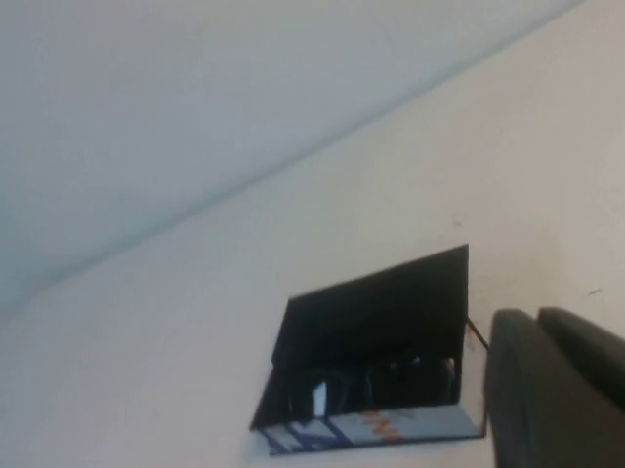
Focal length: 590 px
Operator: The worktop seen at (177, 323) is how far from the camera (centimetres)?
Robot: About 69.9 centimeters.
Operator: Roughly how much farther back than the surface at (344, 365) is the surface at (439, 59) (centimetres)?
Robot: It's 32.5 centimeters deeper.
Operator: Is the surface at (389, 390) located more distant from the camera compared to the case seen at (376, 312)? Answer yes or no.
Robot: No.
Operator: Let me check the distance from the case seen at (376, 312) to the worktop seen at (177, 323). Give it in centimetres.
Robot: It comes to 34.1 centimeters.
Operator: Tell me if the surface at (16, 83) is nearer to the camera than 100 centimeters. Answer yes or no.
Robot: Yes.
Operator: Where along the depth axis is the surface at (308, 77), counting from the camera (centimetres)?
Robot: Roughly 76.7 centimeters from the viewpoint.
Operator: I'd like the distance from the camera to the surface at (88, 408). Give it in centimetres.
Robot: That's 67.6 centimeters.
